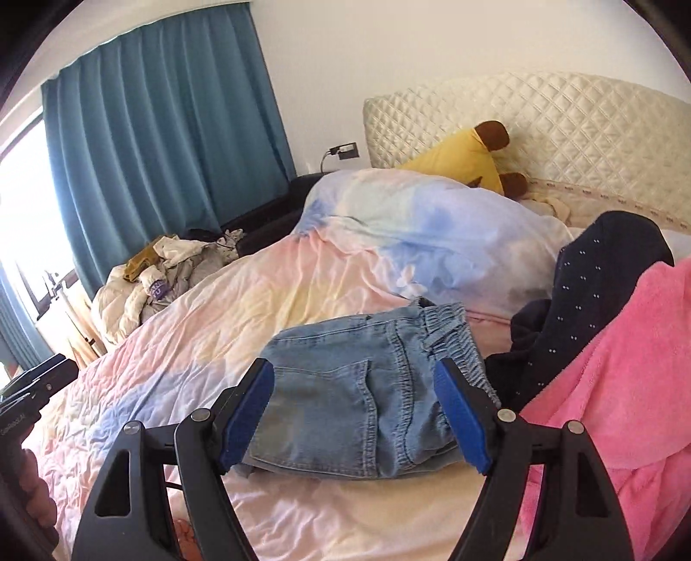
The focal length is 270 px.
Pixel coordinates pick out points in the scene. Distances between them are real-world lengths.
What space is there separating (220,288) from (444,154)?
2.416ft

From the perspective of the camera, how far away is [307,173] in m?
1.722

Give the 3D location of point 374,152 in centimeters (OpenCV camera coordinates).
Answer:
(9.4, -57.7, 100.5)

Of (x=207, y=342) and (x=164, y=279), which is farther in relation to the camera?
(x=164, y=279)

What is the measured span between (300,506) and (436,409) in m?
0.199

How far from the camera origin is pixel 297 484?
0.855ft

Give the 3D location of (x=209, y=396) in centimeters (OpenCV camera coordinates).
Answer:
(-27.1, 20.4, 42.5)

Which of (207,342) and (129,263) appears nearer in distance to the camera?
(207,342)

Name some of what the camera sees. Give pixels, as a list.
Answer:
- pink fleece garment (626, 367)
- navy dotted garment (596, 285)

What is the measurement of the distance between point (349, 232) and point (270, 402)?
526 millimetres

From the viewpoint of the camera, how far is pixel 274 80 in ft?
4.504

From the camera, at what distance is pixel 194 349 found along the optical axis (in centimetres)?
54.6

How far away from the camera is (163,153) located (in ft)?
3.864

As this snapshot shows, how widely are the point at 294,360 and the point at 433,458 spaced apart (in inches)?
9.07

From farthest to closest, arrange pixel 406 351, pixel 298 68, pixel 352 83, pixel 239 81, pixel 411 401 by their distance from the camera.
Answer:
1. pixel 239 81
2. pixel 298 68
3. pixel 352 83
4. pixel 406 351
5. pixel 411 401

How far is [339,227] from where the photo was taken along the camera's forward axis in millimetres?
773

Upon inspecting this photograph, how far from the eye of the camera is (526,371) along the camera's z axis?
228 mm

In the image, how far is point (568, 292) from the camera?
222mm
